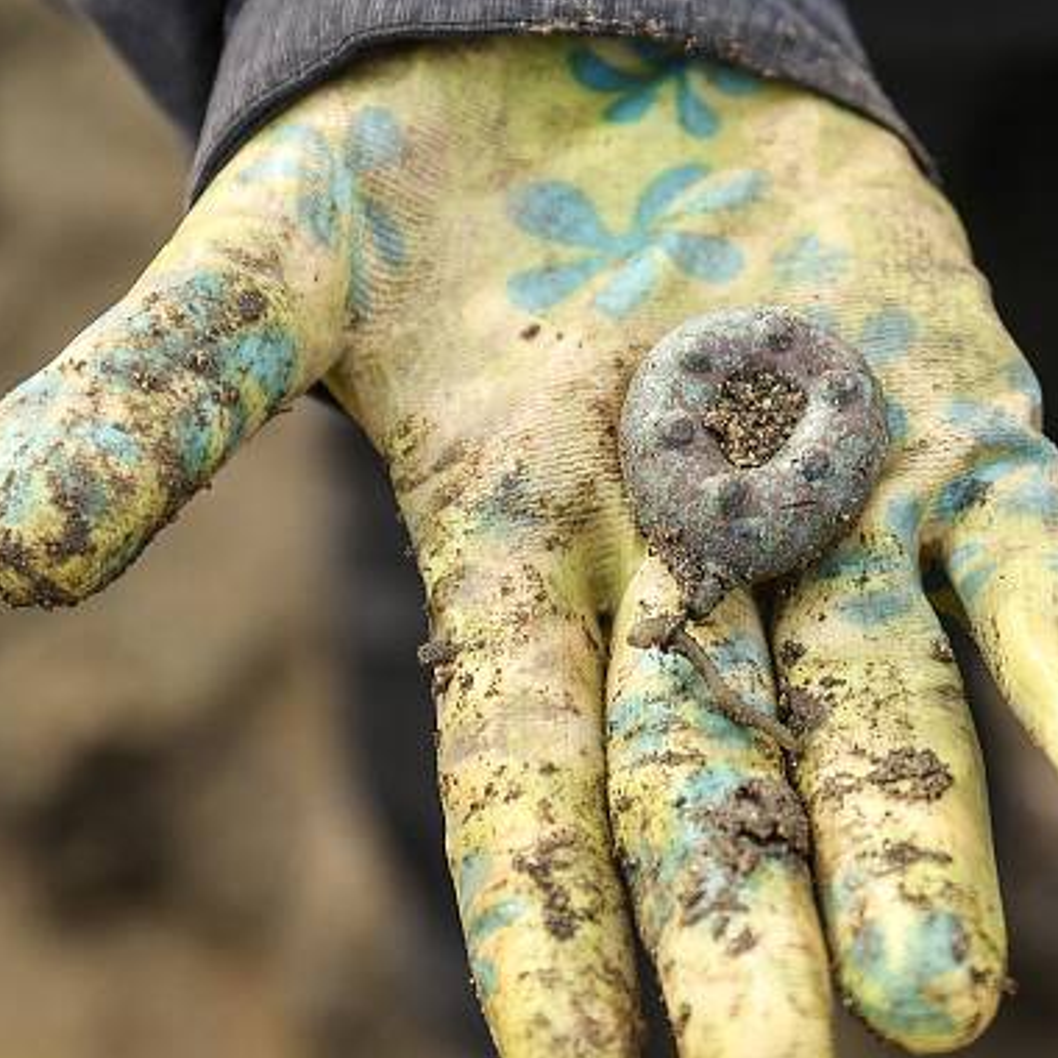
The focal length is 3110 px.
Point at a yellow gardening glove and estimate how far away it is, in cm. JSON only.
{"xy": [549, 572], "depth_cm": 48.9}
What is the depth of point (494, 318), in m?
0.503
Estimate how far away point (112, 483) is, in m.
0.450
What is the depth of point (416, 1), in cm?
48.7
